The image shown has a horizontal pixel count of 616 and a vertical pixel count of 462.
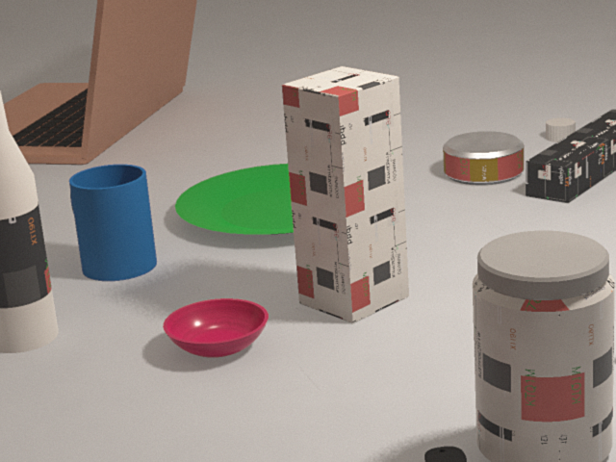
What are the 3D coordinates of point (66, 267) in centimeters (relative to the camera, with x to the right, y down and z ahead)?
(-22.7, 3.4, 121.5)

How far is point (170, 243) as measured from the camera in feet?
4.106

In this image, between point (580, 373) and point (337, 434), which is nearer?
point (580, 373)

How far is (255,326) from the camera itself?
3.397 ft

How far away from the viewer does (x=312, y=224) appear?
41.46 inches

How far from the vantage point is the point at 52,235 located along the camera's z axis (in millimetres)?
1298

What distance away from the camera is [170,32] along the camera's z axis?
5.494ft

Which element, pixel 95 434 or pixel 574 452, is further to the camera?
pixel 95 434

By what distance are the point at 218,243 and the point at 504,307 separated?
0.509 meters

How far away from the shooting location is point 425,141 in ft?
4.930

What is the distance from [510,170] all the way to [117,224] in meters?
0.428

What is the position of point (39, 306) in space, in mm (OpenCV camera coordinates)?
(-217, 61, 1045)

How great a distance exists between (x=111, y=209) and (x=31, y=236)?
0.134m

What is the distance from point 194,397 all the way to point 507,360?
0.871 feet

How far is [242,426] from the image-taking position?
0.909 metres

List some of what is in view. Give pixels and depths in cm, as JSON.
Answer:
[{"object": "laptop", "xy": [117, 88], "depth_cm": 154.1}, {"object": "box", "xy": [346, 191], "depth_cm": 101.4}]

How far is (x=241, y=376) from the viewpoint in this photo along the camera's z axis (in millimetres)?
980

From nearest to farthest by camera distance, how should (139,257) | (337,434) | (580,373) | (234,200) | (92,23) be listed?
(580,373)
(337,434)
(139,257)
(234,200)
(92,23)
